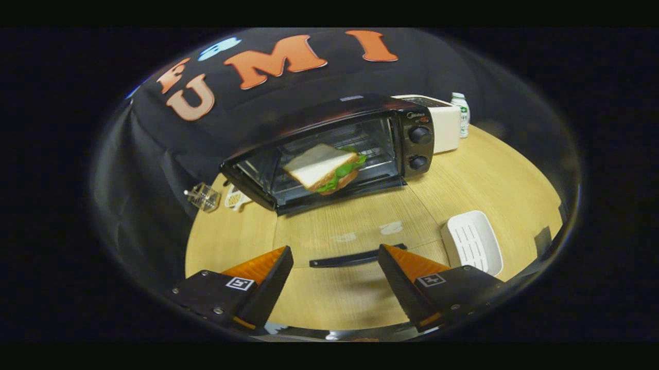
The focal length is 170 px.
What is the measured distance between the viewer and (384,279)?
206 millimetres

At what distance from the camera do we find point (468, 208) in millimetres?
227

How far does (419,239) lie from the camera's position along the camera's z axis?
23.1 centimetres

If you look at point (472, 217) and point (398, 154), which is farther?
point (398, 154)

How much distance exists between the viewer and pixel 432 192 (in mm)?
274

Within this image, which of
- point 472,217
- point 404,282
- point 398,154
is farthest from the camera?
point 398,154

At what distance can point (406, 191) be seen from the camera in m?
0.297

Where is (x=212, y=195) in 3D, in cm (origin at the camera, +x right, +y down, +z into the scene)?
(-48.2, 1.7, 54.3)

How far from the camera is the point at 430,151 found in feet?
0.826

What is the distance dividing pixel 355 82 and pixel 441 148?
0.440 metres

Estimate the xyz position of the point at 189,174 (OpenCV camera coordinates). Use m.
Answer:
(-0.839, -0.112, 0.708)

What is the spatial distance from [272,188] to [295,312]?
0.277 m

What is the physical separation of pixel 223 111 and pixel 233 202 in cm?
44.8

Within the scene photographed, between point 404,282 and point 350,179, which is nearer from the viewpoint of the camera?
point 404,282

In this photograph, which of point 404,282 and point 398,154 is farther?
point 398,154

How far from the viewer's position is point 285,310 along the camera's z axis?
20.6 centimetres

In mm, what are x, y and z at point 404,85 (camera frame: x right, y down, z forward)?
(293, -509, 521)

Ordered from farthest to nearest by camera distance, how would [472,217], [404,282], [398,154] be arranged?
[398,154] → [472,217] → [404,282]

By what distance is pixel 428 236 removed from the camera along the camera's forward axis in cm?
22.8

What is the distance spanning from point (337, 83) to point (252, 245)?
2.167 ft

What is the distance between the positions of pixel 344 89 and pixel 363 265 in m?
0.654

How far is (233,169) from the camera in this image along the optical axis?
24.3 cm

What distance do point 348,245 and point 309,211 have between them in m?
0.122
